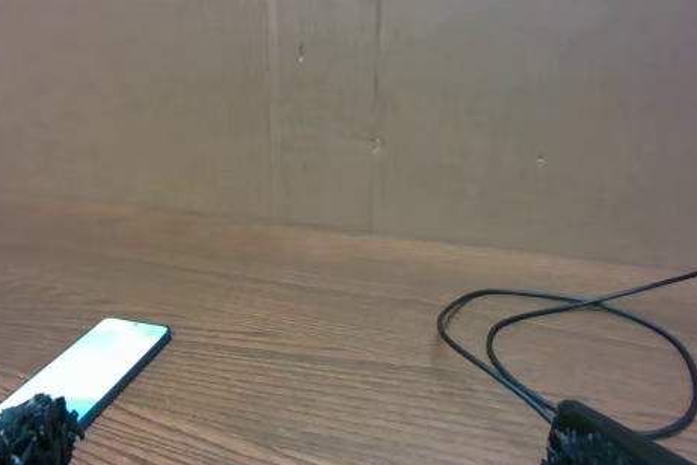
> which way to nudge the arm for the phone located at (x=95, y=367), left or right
left
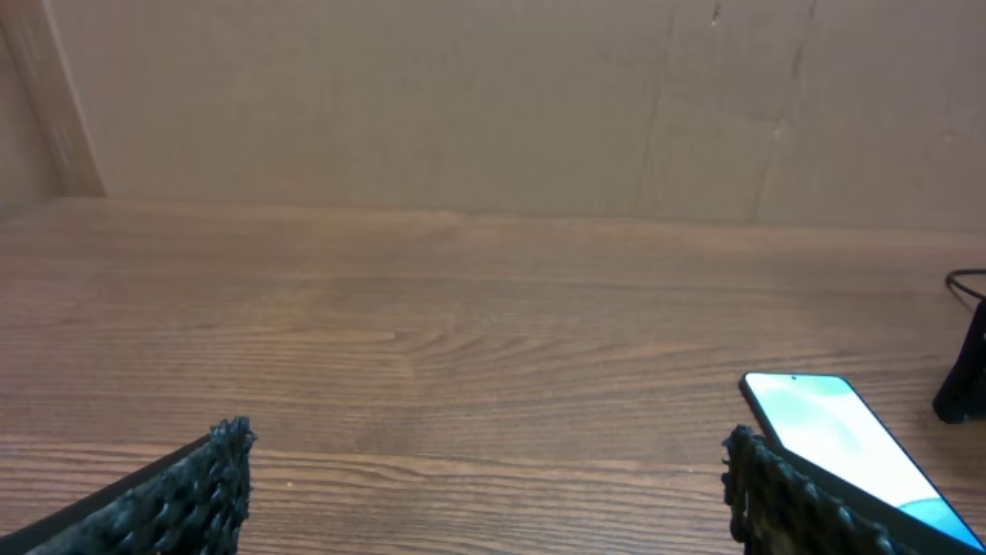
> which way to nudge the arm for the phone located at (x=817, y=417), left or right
right
